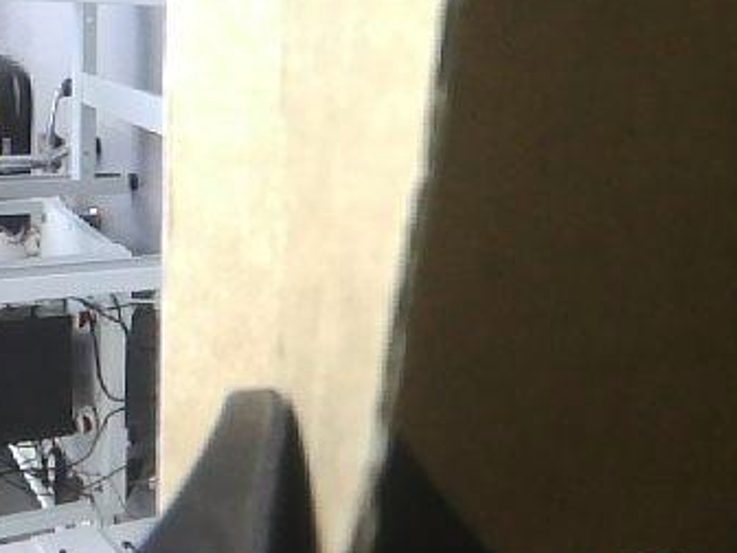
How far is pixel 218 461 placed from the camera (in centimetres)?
9.8

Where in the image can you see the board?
[656,143]

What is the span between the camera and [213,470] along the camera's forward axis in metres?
0.097

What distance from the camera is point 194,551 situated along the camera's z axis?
0.276 feet

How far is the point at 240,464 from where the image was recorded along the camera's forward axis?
0.098 meters

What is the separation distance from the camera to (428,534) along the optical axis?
87 mm

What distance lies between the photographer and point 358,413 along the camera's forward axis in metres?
0.093

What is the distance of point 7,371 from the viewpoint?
12.992 ft

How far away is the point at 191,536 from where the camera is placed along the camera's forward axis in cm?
8.7
